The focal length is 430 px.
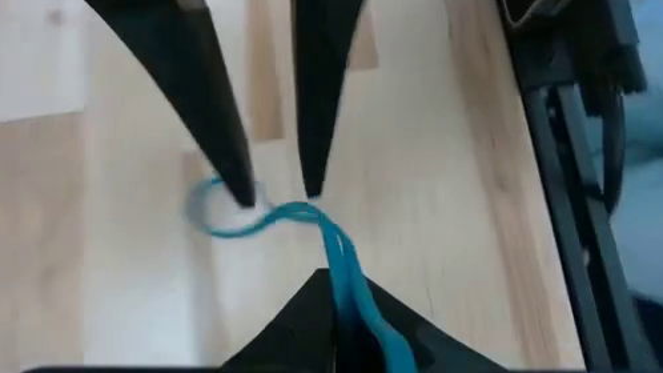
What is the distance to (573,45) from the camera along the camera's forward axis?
16.5 centimetres

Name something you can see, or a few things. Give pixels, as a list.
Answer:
- teal rubber band [330,241]

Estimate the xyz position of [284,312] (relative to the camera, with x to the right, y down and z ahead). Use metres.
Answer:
(-0.009, 0.023, 0.077)

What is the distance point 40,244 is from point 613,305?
0.219 m

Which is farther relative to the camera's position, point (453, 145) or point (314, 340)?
point (453, 145)

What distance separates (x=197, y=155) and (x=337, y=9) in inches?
4.13

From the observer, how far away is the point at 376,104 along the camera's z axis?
0.594 feet

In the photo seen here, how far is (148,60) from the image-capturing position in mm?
89

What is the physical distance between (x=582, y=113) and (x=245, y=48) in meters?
0.141

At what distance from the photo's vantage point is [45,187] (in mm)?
169

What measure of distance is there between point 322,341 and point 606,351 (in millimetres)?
137

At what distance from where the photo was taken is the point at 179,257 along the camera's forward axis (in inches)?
6.39

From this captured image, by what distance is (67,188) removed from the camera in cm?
16.9

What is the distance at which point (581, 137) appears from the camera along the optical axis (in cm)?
17.8

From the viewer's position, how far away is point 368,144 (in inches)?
6.94

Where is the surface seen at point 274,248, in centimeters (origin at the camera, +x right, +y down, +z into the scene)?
(-2.2, 2.4, 16.4)

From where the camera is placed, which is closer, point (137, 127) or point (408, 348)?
point (408, 348)
